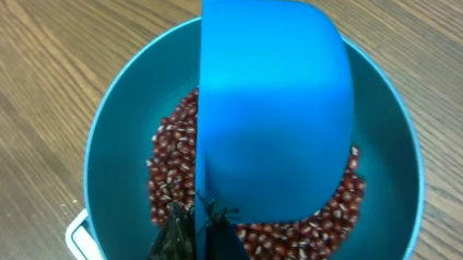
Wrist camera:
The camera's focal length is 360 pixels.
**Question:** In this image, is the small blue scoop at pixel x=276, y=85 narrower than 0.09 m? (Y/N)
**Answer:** Y

